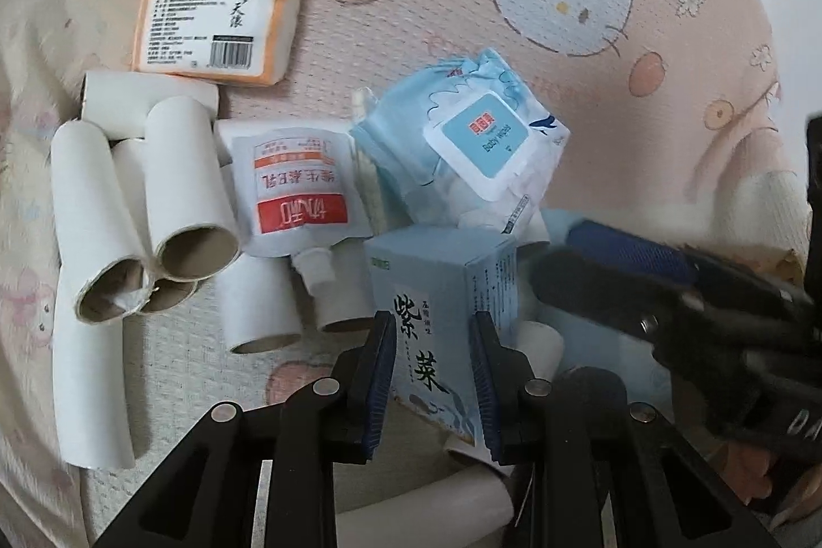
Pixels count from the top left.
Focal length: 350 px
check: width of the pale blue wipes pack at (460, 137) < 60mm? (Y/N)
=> N
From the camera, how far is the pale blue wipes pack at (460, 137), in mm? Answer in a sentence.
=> Along the camera's viewing axis, the pale blue wipes pack at (460, 137) is 199mm out.
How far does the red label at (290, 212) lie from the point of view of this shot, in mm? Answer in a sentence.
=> The distance between the camera and the red label at (290, 212) comes out to 155mm.
